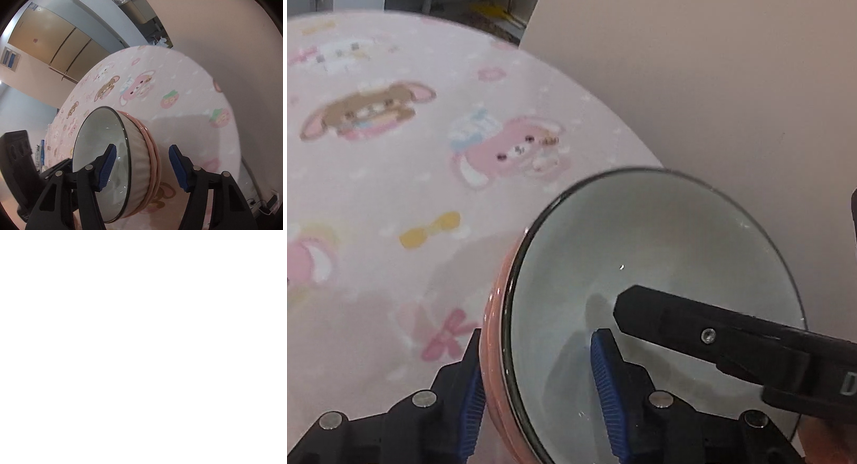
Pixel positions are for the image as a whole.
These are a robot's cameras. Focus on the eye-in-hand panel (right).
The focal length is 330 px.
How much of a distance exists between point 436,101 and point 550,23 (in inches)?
11.51

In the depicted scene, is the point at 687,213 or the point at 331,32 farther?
the point at 331,32

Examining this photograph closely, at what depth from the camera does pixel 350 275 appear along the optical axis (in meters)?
0.127

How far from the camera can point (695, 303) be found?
0.320ft

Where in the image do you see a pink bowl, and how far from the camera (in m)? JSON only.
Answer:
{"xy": [497, 320], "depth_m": 0.074}

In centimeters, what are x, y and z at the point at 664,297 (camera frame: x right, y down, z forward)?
(3.1, 2.1, 10.3)

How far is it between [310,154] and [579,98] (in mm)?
216

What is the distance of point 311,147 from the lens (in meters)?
0.145

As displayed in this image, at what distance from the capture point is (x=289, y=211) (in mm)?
124

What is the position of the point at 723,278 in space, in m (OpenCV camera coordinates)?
(0.066, 0.019, 0.128)

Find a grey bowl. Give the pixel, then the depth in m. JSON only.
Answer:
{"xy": [675, 241], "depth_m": 0.126}

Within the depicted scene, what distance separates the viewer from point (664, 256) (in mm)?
126

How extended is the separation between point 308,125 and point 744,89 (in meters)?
0.394

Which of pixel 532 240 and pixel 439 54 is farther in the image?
pixel 439 54

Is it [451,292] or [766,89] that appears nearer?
[451,292]

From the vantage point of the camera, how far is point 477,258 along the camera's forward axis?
0.527ft

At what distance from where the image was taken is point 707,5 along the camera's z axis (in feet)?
0.863

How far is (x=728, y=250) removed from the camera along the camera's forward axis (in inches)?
4.93

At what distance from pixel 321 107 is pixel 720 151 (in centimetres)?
39.5
